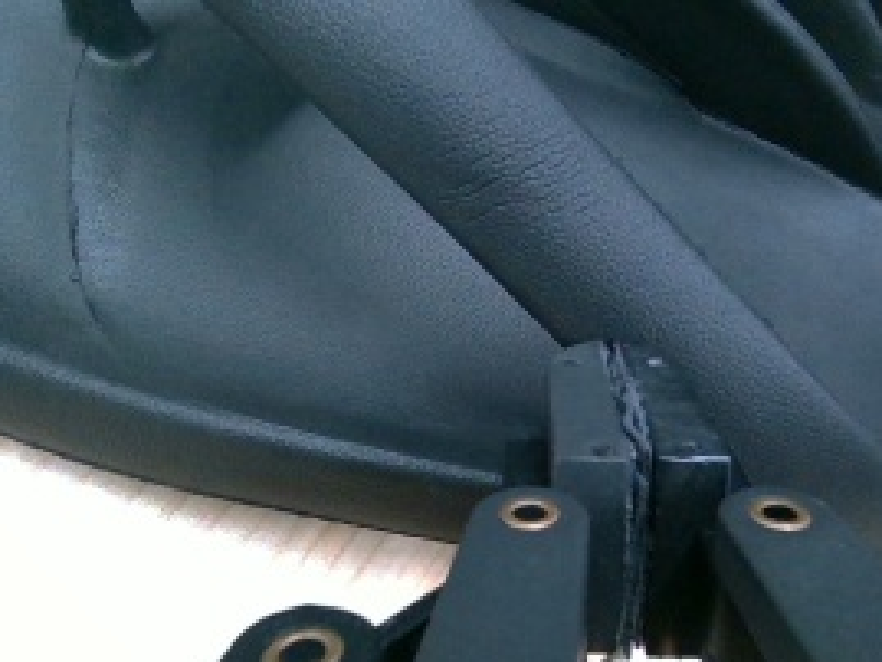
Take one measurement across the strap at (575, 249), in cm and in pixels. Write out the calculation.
Physical size ~ 2.1 cm
Opposite edges: (525, 302), (634, 189)
Apparent size = sqrt((634 - 525)**2 + (302 - 189)**2) = 157 px
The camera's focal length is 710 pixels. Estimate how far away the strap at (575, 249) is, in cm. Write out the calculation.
Distance from the camera = focal length * physical size / apparent size = 710 * 2.1 / 157 = 9.5 cm
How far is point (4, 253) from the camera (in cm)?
9.8
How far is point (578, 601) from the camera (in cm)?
6.1
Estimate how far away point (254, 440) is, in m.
0.113
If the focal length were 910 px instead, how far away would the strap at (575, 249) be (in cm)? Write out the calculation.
Distance from the camera = focal length * physical size / apparent size = 910 * 2.1 / 157 = 12.2 cm
